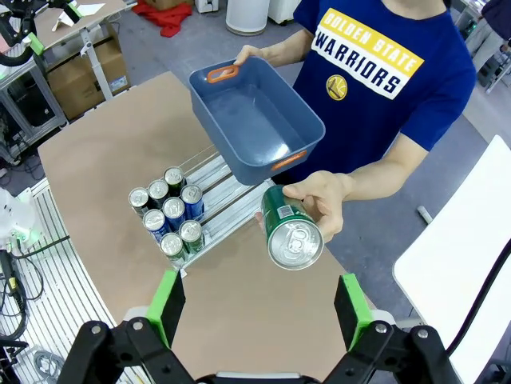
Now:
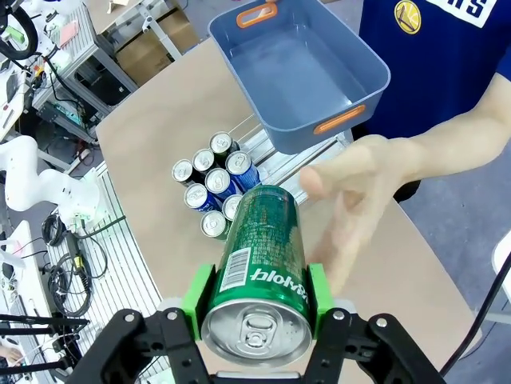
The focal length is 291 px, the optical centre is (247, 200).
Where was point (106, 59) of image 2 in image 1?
[40, 78]
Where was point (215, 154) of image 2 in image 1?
[168, 185]
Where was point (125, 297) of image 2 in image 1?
[64, 318]
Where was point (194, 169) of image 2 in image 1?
[149, 196]
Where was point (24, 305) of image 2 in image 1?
out of view
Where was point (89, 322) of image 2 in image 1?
[27, 344]
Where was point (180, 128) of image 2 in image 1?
[125, 158]
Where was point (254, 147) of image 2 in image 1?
[196, 182]
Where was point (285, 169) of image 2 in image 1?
[223, 202]
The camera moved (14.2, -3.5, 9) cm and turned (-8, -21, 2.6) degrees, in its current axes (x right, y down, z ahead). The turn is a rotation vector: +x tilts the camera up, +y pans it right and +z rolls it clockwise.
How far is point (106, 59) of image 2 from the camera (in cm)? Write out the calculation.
Match in image 1: (40, 78)
Lens distortion: too large to triangulate
Depth by eye ≈ 174.3 cm
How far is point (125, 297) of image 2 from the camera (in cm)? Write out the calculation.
Match in image 1: (64, 318)
Lens distortion: too large to triangulate
Depth by eye ≈ 84.2 cm
